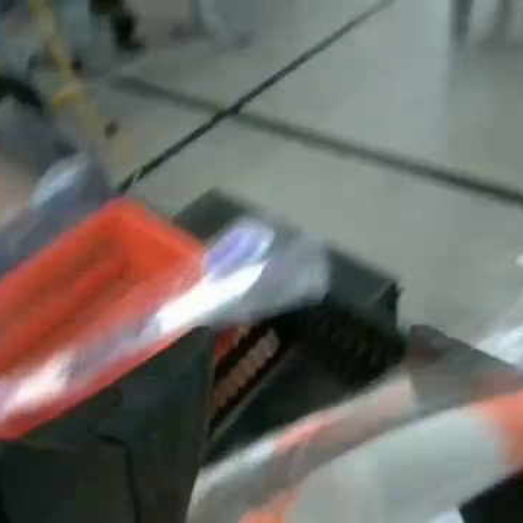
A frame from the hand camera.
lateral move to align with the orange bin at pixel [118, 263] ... Left 99 millimetres.
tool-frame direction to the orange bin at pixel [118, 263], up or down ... Down.
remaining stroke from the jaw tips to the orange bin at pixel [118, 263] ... 171 millimetres.
